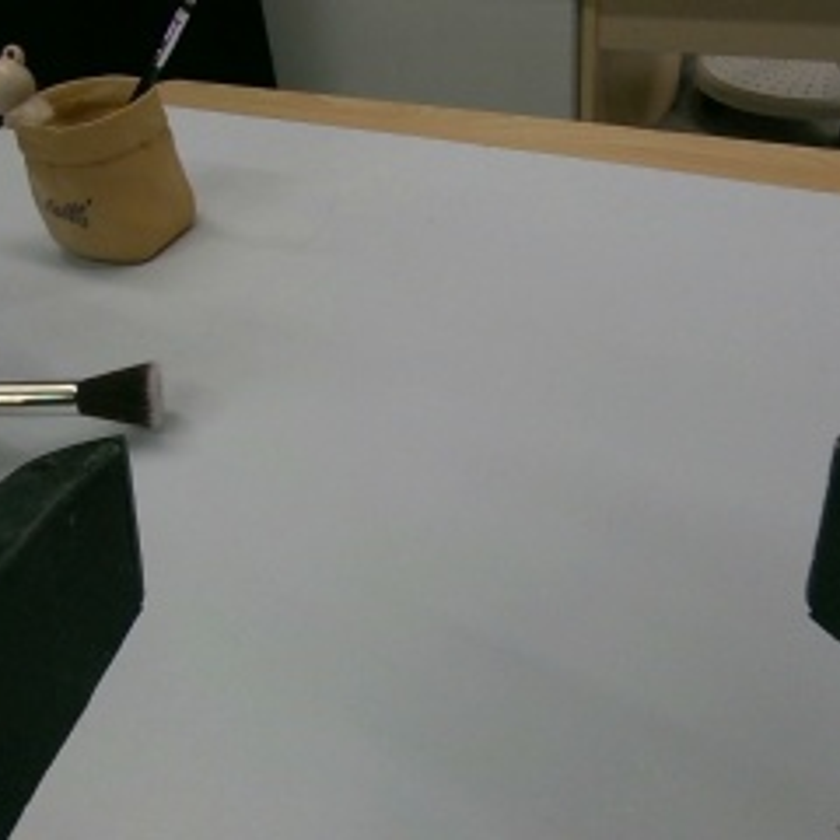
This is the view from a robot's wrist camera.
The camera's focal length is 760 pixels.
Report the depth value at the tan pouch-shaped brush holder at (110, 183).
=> 0.380 m
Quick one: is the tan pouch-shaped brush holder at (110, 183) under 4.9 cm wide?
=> no
